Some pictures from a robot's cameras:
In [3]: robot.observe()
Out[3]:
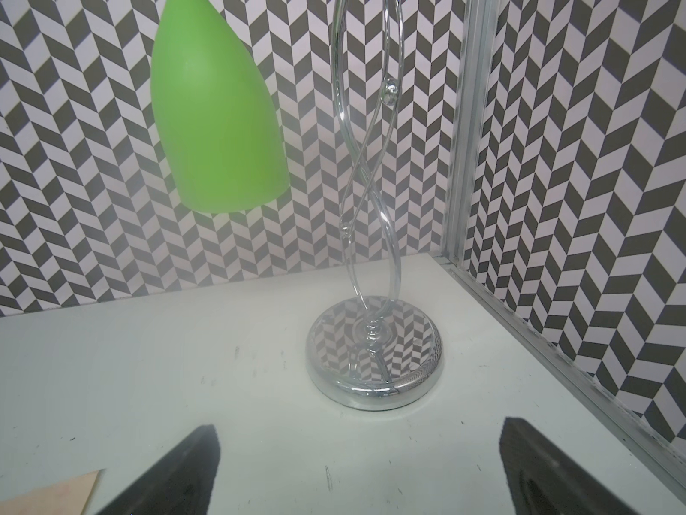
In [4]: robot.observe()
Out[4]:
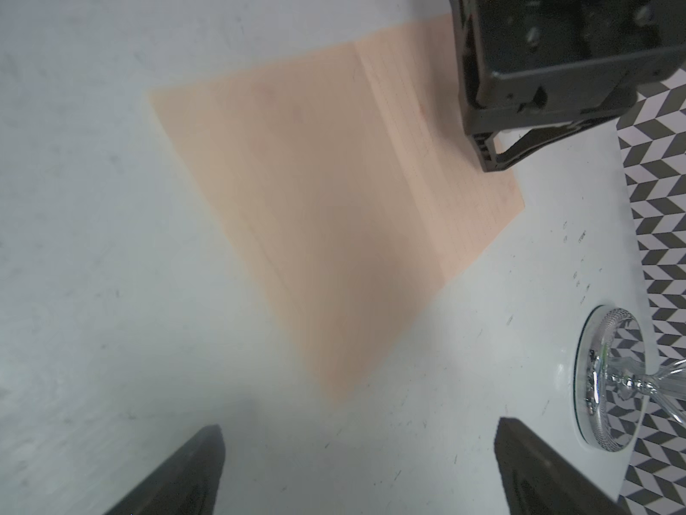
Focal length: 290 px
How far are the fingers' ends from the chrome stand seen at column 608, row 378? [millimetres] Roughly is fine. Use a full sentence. The Euclidean distance from the gripper fingertips to the chrome stand seen at column 608, row 378 is 325 millimetres.
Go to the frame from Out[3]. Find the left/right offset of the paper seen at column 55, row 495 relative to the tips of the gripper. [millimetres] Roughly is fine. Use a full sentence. In the left-right direction, the paper seen at column 55, row 495 is displaced from the claw by 200 millimetres left.
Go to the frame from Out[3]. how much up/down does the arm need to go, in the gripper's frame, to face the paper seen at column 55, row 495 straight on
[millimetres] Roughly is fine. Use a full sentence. Viewed through the wrist-mounted camera, the paper seen at column 55, row 495 is displaced vertically from the gripper's boresight by 145 millimetres down.
